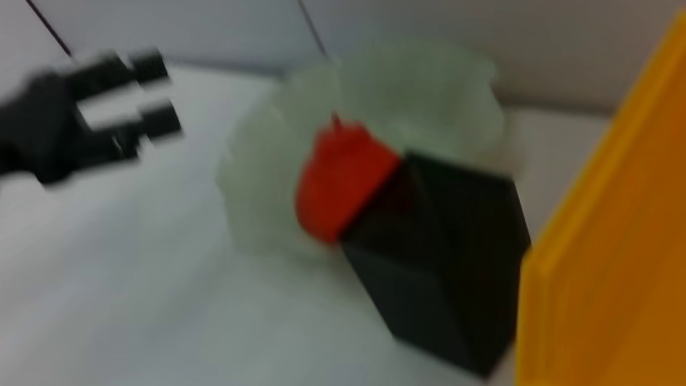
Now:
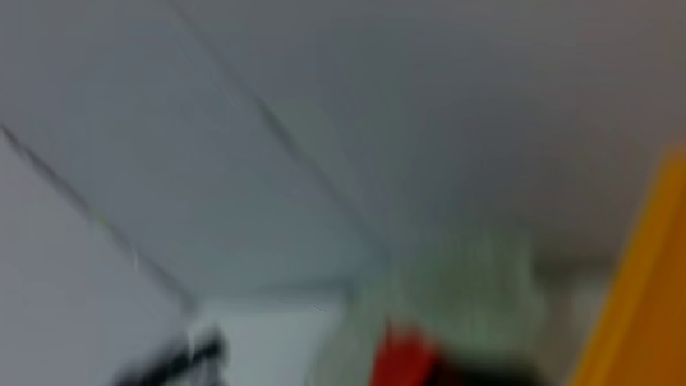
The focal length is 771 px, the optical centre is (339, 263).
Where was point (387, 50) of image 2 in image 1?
out of view
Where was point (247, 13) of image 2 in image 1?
out of view
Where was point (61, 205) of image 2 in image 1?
out of view
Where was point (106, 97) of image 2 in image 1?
out of view
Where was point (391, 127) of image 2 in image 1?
out of view
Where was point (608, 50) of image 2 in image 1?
out of view
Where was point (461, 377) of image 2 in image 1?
[431, 176]
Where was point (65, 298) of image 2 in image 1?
out of view
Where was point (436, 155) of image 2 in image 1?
out of view
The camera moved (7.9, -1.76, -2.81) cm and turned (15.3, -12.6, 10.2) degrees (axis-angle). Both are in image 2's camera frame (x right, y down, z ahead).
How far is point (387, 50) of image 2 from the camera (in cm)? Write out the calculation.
Match in image 1: out of view, so can't triangulate
Depth by eye ≈ 51.2 cm
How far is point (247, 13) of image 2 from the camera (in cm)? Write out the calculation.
Match in image 1: out of view, so can't triangulate
Depth by eye ≈ 54.9 cm
